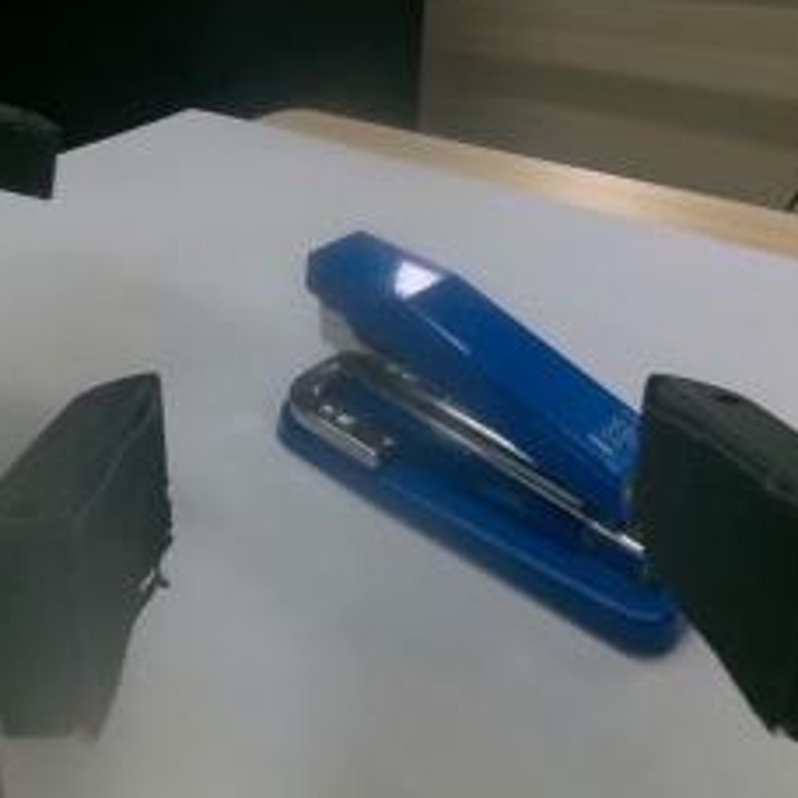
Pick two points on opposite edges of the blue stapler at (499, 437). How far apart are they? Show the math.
Real size ≈ 5.9 cm
Opposite edges: (437, 537), (554, 350)
Size in pixels = √((554 − 437)² + (537 − 350)²) = 221 px
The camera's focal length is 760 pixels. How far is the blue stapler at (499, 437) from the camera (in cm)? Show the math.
Depth = focal length × real size / size in pixels = 760 × 5.9 / 221 = 20.3 cm
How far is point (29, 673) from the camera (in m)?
0.07
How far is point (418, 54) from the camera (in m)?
1.26
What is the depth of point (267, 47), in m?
1.00
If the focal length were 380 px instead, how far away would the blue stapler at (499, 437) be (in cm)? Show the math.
Depth = focal length × real size / size in pixels = 380 × 5.9 / 221 = 10.1 cm
